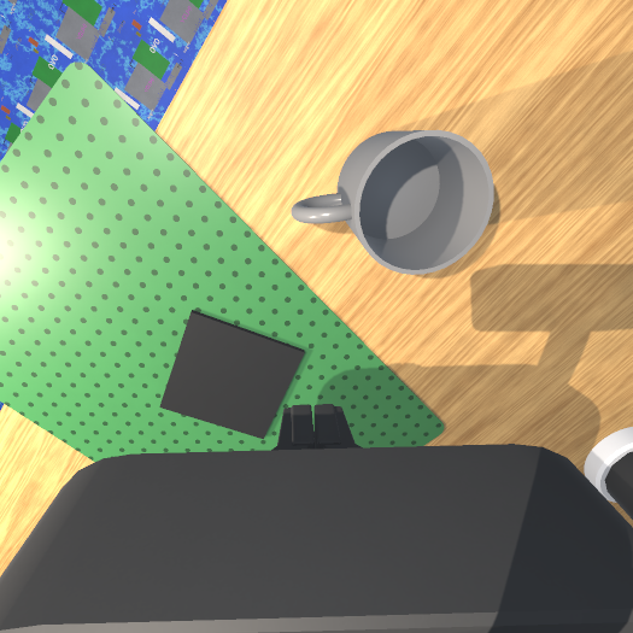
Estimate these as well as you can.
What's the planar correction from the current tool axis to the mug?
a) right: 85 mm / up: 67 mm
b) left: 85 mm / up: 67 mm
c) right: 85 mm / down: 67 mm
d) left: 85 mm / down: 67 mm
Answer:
a)
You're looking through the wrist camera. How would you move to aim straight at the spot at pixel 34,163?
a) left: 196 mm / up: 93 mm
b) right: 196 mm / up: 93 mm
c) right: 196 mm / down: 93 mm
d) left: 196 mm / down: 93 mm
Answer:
a)
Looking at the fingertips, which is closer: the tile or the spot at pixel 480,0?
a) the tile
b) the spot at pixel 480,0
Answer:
a)
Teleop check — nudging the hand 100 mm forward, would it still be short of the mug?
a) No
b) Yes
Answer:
b)
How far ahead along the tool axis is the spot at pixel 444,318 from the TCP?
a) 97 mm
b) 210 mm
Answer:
b)
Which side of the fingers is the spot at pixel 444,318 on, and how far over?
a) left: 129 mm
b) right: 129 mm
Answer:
b)
